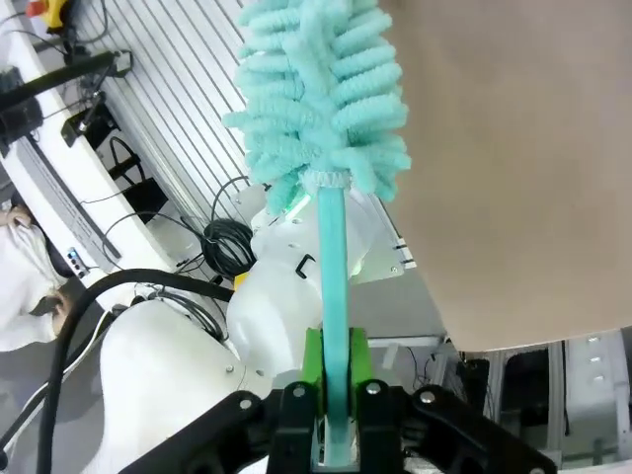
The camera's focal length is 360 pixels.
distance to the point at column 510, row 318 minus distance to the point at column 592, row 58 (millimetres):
195
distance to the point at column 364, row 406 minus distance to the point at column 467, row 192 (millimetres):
-221
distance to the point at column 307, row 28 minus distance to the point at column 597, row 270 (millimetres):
-182
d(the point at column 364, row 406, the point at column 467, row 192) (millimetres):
277
